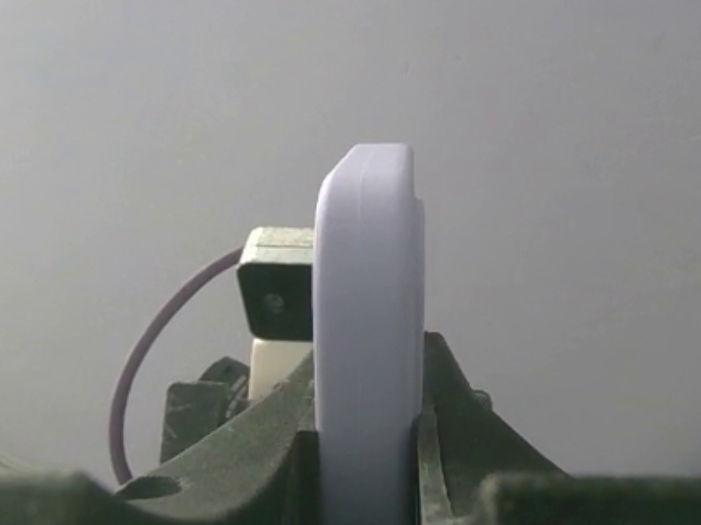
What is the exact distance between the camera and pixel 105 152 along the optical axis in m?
0.79

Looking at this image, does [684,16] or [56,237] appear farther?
[56,237]

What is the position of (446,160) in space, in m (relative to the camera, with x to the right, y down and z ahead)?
(0.095, -0.100, 0.740)

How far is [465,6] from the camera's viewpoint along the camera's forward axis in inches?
28.62

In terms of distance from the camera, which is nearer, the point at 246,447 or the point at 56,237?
the point at 246,447

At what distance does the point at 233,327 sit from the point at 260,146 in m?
0.18

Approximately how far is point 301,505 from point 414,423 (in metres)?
0.02

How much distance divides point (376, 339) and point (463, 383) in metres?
0.02

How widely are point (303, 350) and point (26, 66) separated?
2.060 ft

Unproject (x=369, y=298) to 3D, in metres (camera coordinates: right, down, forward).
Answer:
(0.003, 0.004, 0.095)

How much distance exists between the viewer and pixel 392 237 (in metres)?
0.10

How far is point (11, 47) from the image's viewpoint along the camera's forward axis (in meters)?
0.80

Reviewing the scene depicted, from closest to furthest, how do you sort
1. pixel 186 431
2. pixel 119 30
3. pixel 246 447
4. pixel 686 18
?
pixel 246 447, pixel 186 431, pixel 686 18, pixel 119 30

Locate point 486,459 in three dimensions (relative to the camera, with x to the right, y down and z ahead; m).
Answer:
(0.015, 0.022, 0.084)

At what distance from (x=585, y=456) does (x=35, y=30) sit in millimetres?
705

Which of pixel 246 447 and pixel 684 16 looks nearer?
pixel 246 447

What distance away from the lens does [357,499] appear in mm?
94

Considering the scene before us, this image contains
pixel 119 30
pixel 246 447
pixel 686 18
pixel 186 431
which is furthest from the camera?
pixel 119 30

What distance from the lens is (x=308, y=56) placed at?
0.75 meters

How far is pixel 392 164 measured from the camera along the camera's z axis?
4.02 inches

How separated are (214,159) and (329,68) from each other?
0.15 m

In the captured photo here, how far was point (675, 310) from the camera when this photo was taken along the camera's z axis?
0.72 meters

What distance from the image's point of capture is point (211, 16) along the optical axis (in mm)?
763
